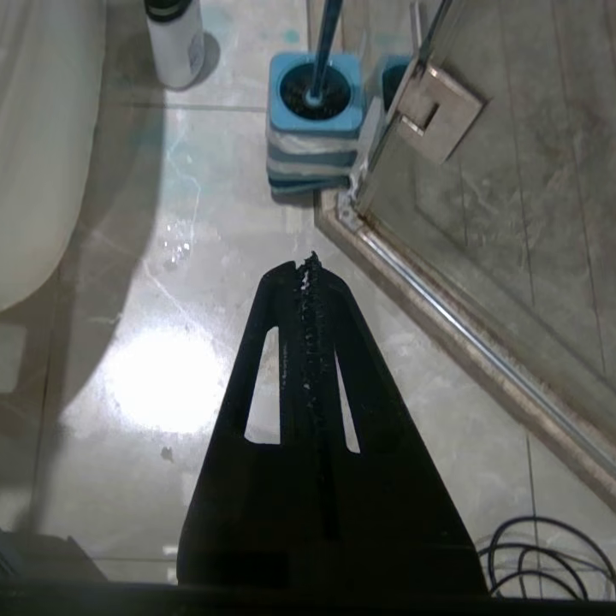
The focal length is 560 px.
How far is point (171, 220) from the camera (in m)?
0.724
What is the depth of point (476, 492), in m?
0.624
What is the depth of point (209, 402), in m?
0.652
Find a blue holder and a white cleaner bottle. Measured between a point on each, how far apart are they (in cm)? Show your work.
Blue holder: at (314, 94), depth ≈ 60.0 cm
White cleaner bottle: at (174, 43), depth ≈ 69.8 cm
Gap in the image plane ≈ 19.3 cm
Depth gap = 69.8 − 60.0 = 9.8 cm
Distance = √(gap in the image plane² + depth gap²) = √(19.3² + 9.8²) = 21.6 cm
